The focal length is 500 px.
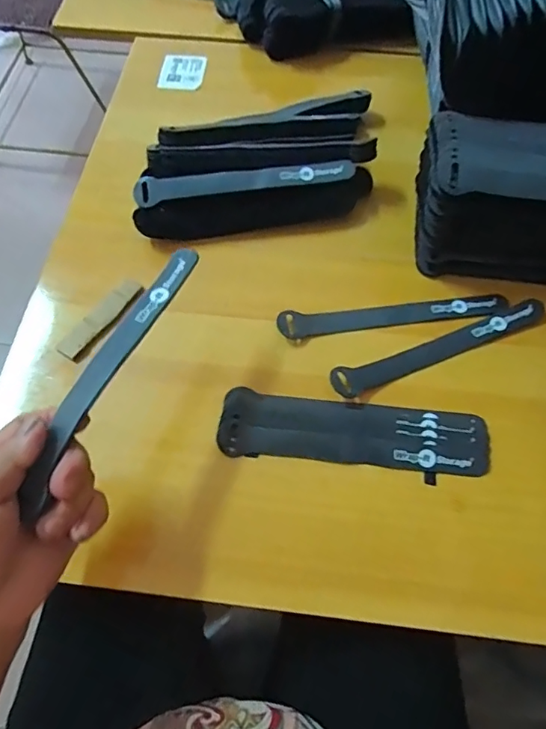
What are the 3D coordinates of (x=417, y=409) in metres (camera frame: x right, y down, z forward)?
(0.112, 0.035, 0.389)

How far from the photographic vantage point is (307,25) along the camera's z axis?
0.569 m

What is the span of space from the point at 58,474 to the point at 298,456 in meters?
0.172

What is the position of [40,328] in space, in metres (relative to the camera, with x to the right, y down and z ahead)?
(-0.195, -0.030, 0.422)

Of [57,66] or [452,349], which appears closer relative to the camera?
[452,349]

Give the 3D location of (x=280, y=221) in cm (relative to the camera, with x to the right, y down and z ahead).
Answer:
(0.7, -13.7, 48.1)

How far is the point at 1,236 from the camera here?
1.270 metres

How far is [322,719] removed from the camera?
0.411 m

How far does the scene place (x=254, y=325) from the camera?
1.400 feet

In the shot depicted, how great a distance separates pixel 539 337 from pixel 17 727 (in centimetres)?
52.7

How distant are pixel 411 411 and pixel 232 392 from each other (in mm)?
139

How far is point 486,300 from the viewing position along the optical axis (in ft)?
1.429

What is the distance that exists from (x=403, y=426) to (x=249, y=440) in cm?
11.8

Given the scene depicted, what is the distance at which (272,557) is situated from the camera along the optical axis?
1.168 ft

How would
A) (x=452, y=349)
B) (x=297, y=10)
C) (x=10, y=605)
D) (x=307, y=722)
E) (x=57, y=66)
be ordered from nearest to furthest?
(x=10, y=605) → (x=307, y=722) → (x=452, y=349) → (x=297, y=10) → (x=57, y=66)

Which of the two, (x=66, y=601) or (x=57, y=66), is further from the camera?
(x=57, y=66)

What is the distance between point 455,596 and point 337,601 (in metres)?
0.078

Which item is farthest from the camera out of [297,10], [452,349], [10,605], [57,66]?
[57,66]

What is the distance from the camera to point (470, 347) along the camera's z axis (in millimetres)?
418

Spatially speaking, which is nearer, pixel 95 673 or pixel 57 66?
pixel 95 673

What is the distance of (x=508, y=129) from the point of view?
388 mm

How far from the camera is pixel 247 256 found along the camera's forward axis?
45.7 centimetres

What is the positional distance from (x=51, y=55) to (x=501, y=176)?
170.0 centimetres
